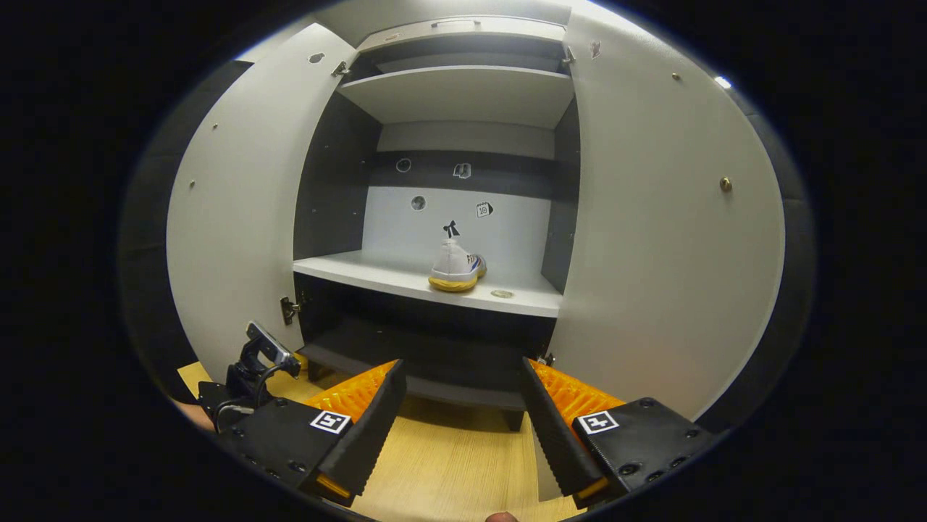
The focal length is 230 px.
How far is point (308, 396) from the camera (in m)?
0.334
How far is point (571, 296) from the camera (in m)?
0.265
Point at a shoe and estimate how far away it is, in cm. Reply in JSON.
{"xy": [458, 269], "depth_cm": 30.4}
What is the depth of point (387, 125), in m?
0.518
